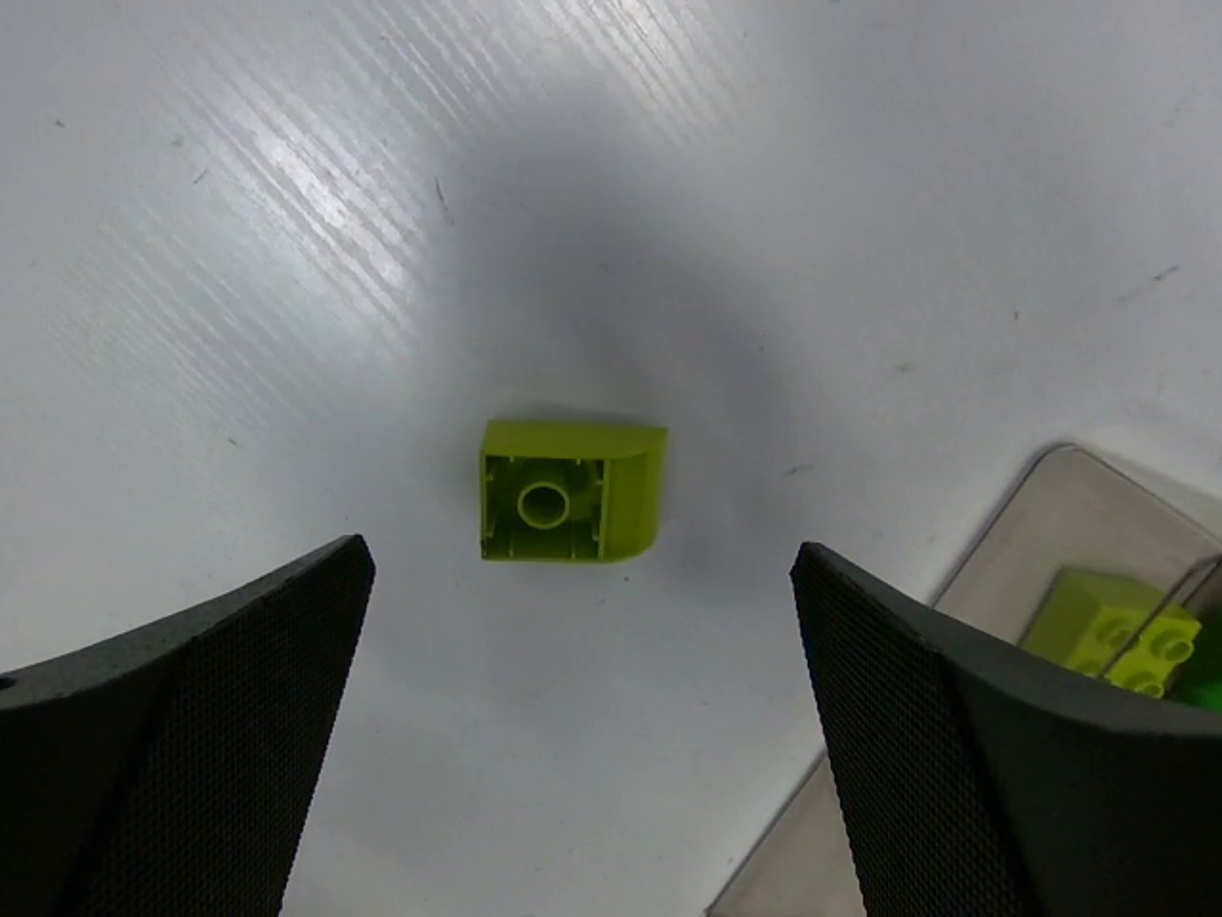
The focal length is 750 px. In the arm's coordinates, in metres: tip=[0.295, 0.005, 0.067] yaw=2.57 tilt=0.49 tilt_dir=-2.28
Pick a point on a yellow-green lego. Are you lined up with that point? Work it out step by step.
Yellow-green lego: at (569, 491)
Spot straight below the gripper: (574, 470)
Offset right in the picture: about -0.001 m
Offset up in the picture: about -0.006 m
Picture right, in the arm's axes = (cos(yaw), sin(yaw)) = (cos(2.57), sin(2.57)) = (-0.841, 0.541)
Picture up, in the arm's axes = (-sin(yaw), cos(yaw)) = (-0.541, -0.841)
Move = offset right * picture right + offset up * picture up = -0.001 * (-0.841, 0.541) + (-0.006) * (-0.541, -0.841) = (0.004, 0.005) m
New position = tip + move = (0.295, 0.005) + (0.004, 0.005) = (0.299, 0.010) m
Length of the move = sqrt(0.004^2 + 0.005^2) = 0.006 m
Lined up (within 0.02 m)? 0.006 < 0.02, so yes
